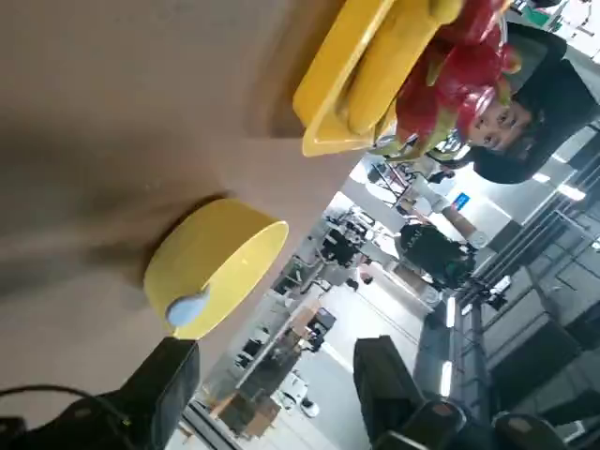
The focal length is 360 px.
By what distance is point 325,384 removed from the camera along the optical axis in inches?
204.06

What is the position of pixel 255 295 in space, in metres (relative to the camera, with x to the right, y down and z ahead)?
(-0.086, 0.122, 0.660)

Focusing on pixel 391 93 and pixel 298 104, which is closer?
pixel 298 104

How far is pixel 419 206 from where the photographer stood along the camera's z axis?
5.177 metres

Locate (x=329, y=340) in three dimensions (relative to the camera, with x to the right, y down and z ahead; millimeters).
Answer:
(445, 1872, 6059)

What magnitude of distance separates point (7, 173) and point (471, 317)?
7052mm

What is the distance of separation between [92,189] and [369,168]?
5.407 meters

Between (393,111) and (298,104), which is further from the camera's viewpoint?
(393,111)

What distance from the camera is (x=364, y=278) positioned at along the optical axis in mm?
7027

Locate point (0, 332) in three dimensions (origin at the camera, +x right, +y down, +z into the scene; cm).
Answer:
(-14.1, 4.8, 16.8)

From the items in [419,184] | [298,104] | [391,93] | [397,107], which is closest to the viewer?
[298,104]

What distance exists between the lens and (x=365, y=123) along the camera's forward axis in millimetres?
329

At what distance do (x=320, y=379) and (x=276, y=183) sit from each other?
532.9 cm

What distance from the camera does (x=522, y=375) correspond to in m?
4.755

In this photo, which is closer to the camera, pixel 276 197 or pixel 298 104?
pixel 298 104

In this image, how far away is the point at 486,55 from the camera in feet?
1.008

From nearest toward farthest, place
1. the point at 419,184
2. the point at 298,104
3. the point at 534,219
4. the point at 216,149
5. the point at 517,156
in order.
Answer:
the point at 216,149
the point at 298,104
the point at 517,156
the point at 419,184
the point at 534,219

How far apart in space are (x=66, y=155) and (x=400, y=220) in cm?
218.7

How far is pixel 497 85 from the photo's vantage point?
319mm

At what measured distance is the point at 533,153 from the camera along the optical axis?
42.48 inches

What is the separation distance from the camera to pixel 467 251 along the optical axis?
2033 millimetres

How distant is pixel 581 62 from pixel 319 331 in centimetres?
482.7

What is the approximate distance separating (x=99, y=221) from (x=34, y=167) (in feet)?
0.169
